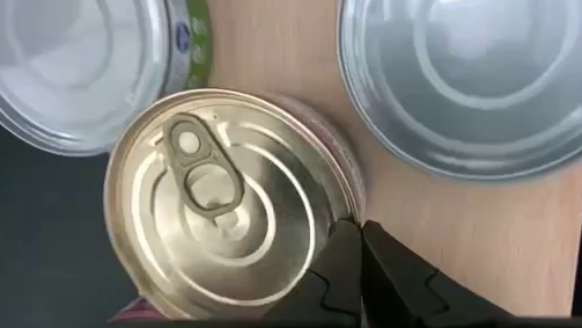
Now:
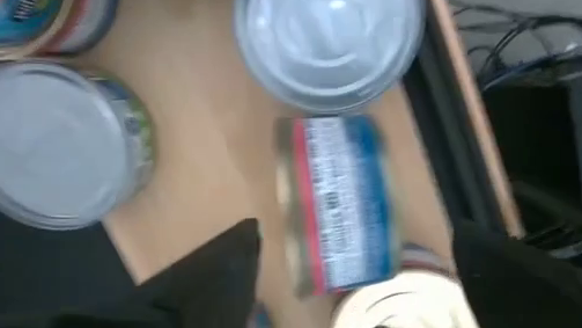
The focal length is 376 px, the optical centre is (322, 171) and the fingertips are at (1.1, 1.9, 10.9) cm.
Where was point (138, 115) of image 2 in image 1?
[196, 24]
